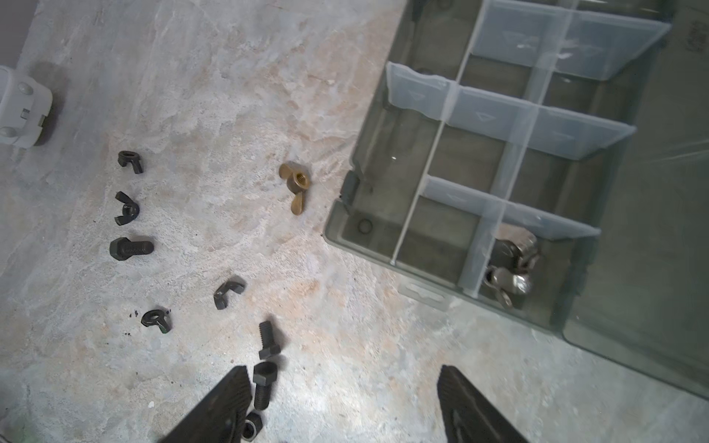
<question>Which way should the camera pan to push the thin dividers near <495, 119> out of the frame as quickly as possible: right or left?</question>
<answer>left</answer>
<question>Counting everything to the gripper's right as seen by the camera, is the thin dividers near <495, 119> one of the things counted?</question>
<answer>yes</answer>
